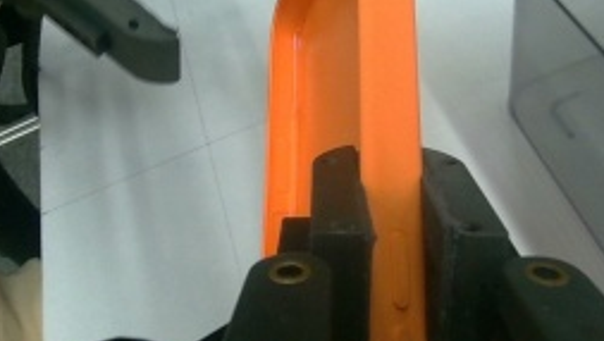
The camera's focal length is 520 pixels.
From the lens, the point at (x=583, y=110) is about 17.8 cm away.
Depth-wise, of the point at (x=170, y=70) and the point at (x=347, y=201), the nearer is the point at (x=347, y=201).
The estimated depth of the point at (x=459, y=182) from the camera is 8.6 cm.
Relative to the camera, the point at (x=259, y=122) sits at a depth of 30.3 cm.
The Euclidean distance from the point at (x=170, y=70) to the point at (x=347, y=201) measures 8.8 cm.
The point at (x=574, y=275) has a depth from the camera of 6.7 cm.
